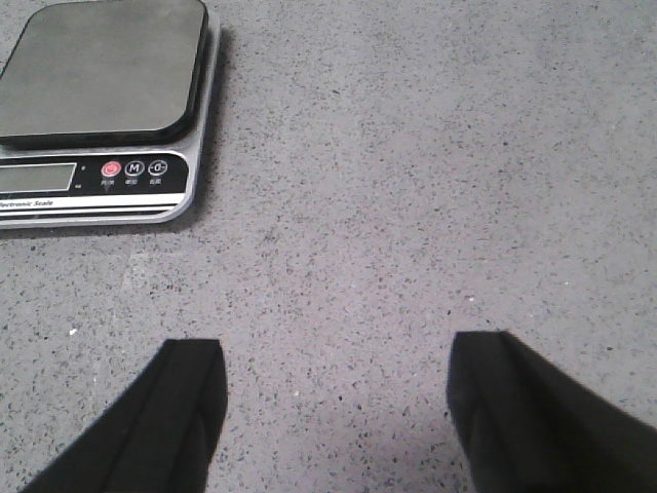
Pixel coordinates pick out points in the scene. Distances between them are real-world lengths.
* **est. distance the point at (x=378, y=378) to the point at (x=429, y=454):** 4.2 centimeters
* **the point at (x=103, y=422) z distance from camera:** 8.2 centimeters
* **d(the point at (x=103, y=422), the point at (x=312, y=55)):** 36.3 centimeters
* **camera-to-point at (x=378, y=378) distance:** 25.8 centimeters
* **nearer item, the point at (x=603, y=454) vs the point at (x=312, y=55):** the point at (x=603, y=454)
* **the point at (x=429, y=454) vs the point at (x=410, y=181) nearer camera:** the point at (x=429, y=454)
* **depth to the point at (x=202, y=442):** 9.7 centimeters
